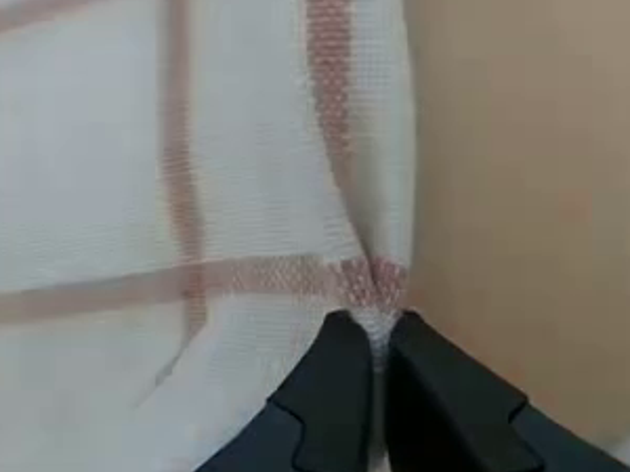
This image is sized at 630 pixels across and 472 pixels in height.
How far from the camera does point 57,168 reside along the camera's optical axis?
15.1cm

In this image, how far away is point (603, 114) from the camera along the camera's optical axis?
5.28 inches

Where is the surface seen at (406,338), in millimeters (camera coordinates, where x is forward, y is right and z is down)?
(95, 13, 14)

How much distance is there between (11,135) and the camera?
0.509 feet

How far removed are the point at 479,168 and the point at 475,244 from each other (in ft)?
0.050

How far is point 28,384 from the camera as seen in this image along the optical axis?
0.147 metres

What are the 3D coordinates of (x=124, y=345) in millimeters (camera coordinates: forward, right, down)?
(143, -40, 23)

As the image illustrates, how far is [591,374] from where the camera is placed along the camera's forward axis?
130mm

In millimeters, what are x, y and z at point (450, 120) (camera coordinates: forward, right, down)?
(140, 27, -24)

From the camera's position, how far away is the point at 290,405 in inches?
2.90

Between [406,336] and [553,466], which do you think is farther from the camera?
[406,336]

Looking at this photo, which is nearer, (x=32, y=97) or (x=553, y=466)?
(x=553, y=466)

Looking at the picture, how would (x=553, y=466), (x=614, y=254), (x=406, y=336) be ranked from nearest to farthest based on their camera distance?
1. (x=553, y=466)
2. (x=406, y=336)
3. (x=614, y=254)

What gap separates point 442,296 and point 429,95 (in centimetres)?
4.1

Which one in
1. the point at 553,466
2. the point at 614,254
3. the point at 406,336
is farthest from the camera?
the point at 614,254

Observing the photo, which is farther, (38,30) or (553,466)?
(38,30)

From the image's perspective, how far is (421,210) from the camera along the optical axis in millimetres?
138

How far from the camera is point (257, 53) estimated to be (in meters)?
0.137

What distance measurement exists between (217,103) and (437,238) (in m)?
0.053

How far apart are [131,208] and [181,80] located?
0.097ft

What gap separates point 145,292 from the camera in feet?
0.469

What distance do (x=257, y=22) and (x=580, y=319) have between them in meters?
0.087

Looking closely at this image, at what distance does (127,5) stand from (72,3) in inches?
0.56
